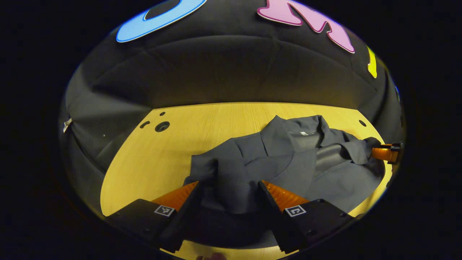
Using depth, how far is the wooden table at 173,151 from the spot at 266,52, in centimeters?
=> 35.4
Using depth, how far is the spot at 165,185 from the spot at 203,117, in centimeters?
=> 23.1
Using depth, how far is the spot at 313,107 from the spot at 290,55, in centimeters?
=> 24.6
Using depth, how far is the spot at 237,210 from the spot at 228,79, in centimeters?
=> 34.2
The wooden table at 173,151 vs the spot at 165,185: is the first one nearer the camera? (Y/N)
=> N.
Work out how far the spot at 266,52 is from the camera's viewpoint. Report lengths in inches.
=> 8.3
